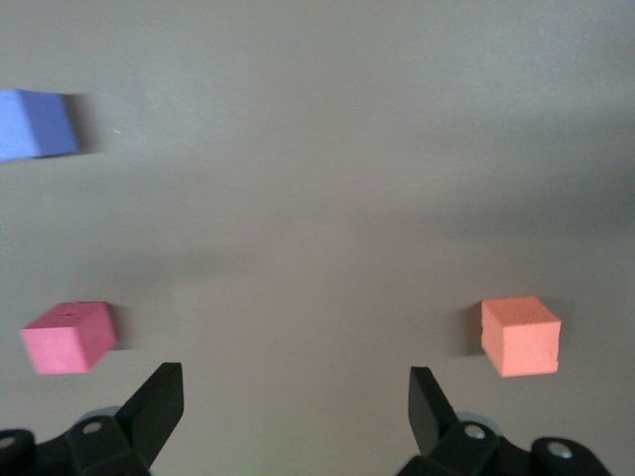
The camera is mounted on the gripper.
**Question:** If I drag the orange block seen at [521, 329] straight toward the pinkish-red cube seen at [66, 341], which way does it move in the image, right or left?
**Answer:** left

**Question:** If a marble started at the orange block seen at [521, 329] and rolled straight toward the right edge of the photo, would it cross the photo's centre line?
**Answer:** no

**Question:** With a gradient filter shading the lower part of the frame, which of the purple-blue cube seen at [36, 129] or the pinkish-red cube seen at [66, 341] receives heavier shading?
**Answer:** the pinkish-red cube

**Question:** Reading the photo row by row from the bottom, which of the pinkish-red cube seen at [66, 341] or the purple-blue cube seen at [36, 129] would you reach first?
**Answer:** the pinkish-red cube

